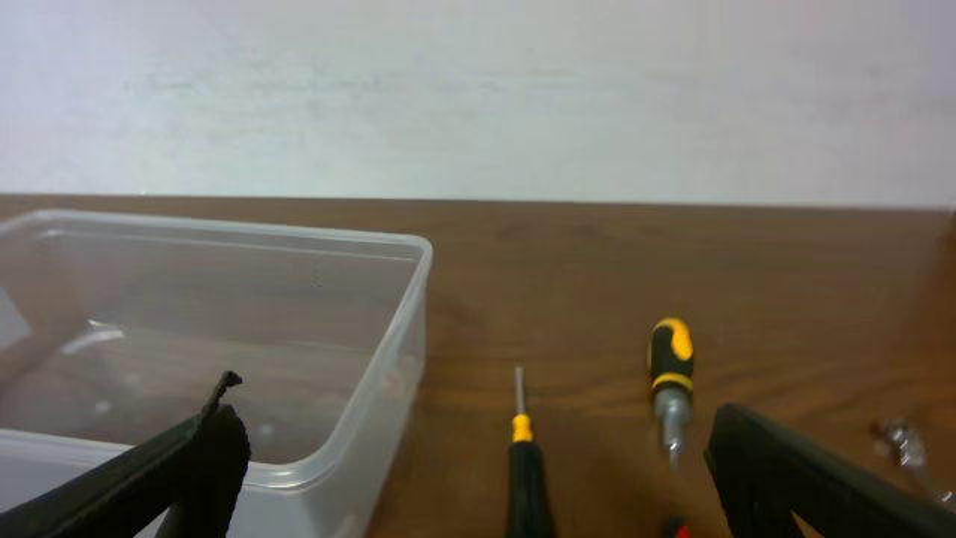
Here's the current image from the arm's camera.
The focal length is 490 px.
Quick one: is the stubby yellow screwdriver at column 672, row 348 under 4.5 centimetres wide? yes
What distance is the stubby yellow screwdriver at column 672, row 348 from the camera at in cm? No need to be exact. 33
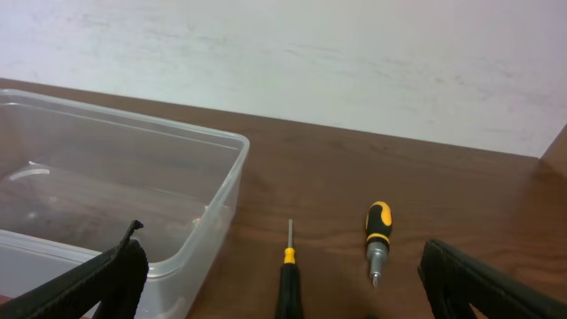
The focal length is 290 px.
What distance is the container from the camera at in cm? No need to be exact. 35
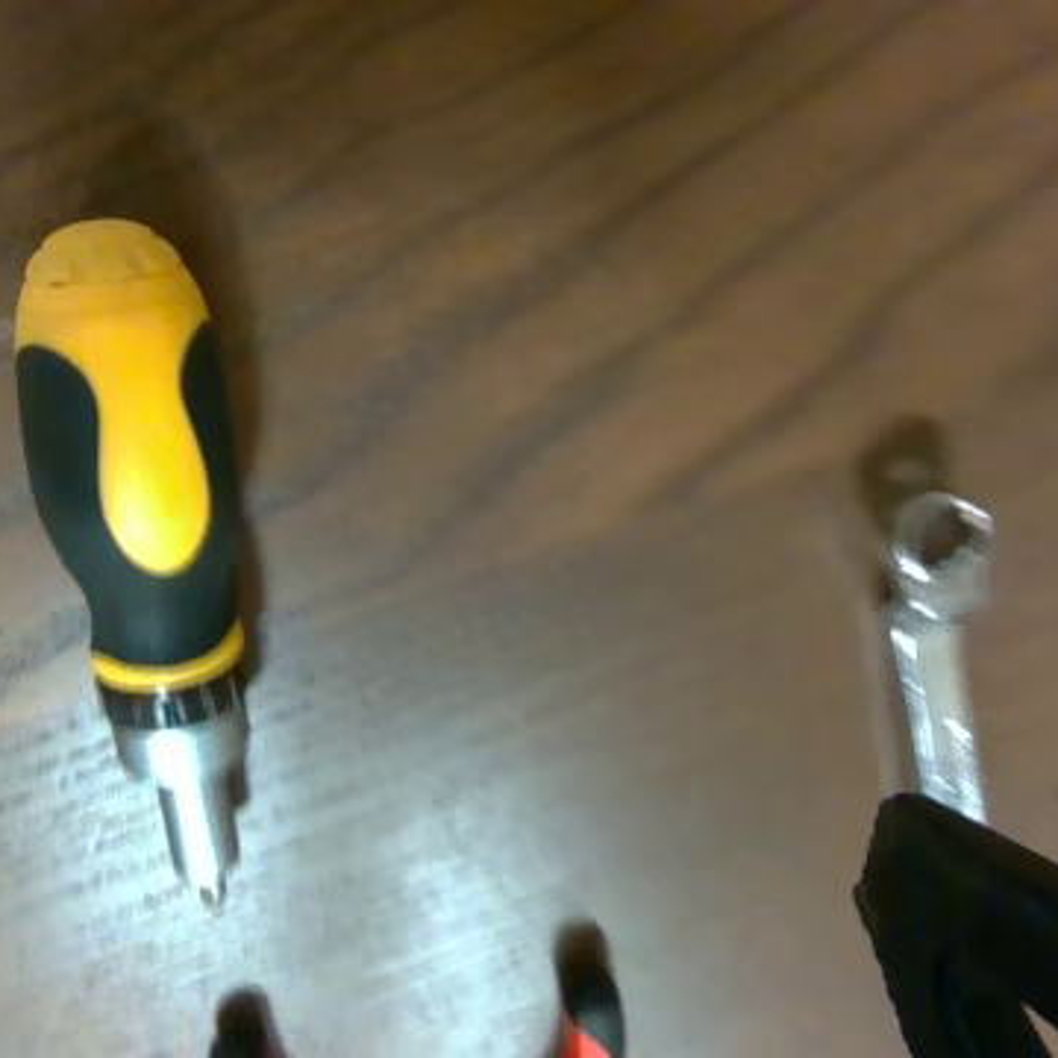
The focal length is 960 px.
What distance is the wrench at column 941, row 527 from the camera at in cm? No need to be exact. 17
